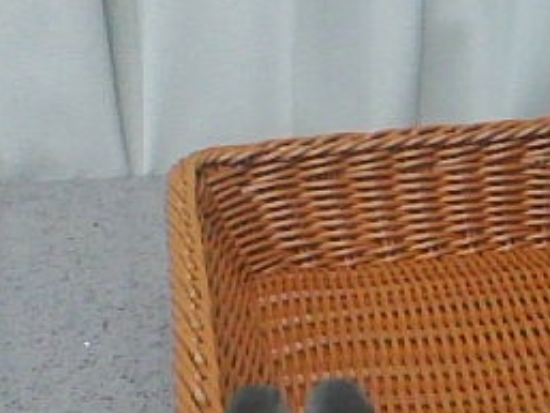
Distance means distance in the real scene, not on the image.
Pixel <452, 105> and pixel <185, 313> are 350 mm apart.
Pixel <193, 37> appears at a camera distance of 609 mm.
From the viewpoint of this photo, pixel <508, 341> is 436 mm away.
